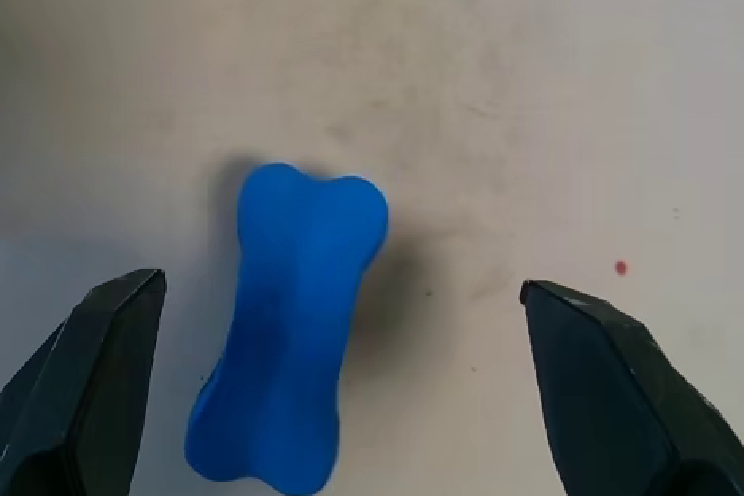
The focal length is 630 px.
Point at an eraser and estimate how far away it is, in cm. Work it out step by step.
Pixel: (285, 347)
Opposite edges: (254, 478), (321, 179)
Size in pixels = √((321 − 254)² + (478 − 179)²) = 306 px
Real size ≈ 6.1 cm
Distance = focal length × real size ÷ size in pixels = 630 × 6.1 ÷ 306 = 12.6 cm
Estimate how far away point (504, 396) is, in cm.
14.0
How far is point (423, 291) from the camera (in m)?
0.142
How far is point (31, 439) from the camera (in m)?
0.070
